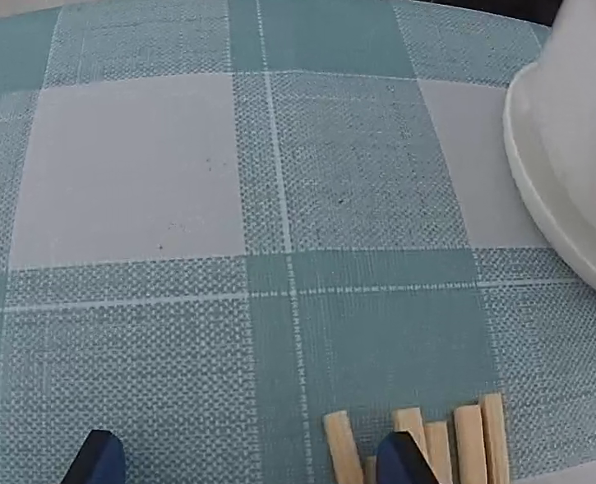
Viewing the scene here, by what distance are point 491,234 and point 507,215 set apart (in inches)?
0.45

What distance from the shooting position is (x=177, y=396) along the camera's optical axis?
0.122 meters

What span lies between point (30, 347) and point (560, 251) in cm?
16.1

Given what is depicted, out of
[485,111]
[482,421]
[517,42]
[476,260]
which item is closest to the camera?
[482,421]

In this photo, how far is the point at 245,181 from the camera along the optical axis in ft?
0.505

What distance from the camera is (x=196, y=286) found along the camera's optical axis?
0.136m

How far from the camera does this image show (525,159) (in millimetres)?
153

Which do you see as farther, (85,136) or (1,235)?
(85,136)

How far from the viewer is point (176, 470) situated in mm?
113

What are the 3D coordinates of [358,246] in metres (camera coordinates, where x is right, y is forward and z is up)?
(0.018, 0.149, -0.001)

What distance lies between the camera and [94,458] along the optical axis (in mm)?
91

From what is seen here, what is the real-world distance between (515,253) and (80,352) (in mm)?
135

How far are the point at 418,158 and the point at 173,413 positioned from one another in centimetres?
11.3

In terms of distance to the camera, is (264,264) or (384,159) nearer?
(264,264)

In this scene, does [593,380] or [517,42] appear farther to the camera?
[517,42]

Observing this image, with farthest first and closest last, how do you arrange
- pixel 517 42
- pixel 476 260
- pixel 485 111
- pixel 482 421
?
pixel 517 42 → pixel 485 111 → pixel 476 260 → pixel 482 421

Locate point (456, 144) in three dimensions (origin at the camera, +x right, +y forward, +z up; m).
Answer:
(0.057, 0.173, 0.036)

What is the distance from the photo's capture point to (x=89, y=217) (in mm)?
142

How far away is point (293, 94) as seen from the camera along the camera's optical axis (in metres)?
0.173

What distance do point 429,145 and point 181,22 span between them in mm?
106

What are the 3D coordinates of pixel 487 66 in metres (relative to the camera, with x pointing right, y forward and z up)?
(0.081, 0.197, 0.076)

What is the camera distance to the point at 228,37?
0.183 meters
